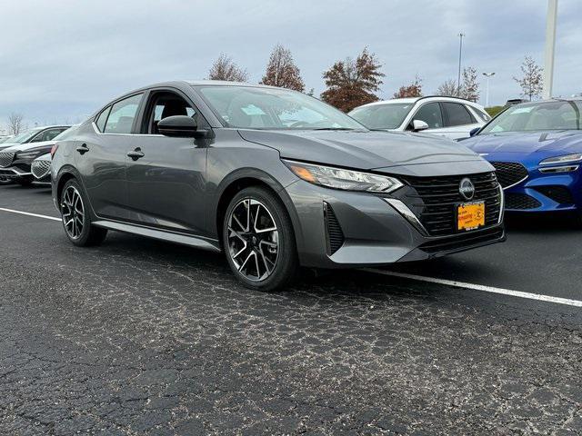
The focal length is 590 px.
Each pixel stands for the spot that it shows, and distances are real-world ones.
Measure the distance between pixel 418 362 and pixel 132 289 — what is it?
234 cm

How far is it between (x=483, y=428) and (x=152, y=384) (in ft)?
4.65

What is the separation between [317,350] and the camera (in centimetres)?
303

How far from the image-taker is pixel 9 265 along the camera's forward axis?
5289 millimetres

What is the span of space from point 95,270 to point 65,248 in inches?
49.4

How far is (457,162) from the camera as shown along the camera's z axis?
4141 mm

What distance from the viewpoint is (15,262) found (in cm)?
539

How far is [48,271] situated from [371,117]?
603 centimetres

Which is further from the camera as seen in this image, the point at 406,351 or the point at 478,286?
the point at 478,286

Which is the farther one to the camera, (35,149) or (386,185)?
(35,149)

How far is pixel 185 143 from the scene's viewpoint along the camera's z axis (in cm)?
463

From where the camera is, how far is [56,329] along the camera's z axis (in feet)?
11.4

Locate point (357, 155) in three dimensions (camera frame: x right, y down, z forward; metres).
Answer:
(0.43, -0.40, 3.83)

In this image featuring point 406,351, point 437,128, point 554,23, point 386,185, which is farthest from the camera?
point 554,23

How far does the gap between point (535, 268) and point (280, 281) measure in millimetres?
2166

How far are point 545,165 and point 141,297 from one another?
4.27 metres

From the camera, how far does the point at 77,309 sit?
3854 millimetres

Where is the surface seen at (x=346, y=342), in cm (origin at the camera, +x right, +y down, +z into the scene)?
(29, 66, 313)

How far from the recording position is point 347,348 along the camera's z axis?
3049 mm

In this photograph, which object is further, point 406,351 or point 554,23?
point 554,23

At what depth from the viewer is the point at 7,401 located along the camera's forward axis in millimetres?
2518

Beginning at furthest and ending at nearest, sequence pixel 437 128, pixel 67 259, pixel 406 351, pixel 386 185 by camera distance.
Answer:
pixel 437 128, pixel 67 259, pixel 386 185, pixel 406 351

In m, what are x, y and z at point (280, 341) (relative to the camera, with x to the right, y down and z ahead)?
(-0.06, 0.67, 3.17)
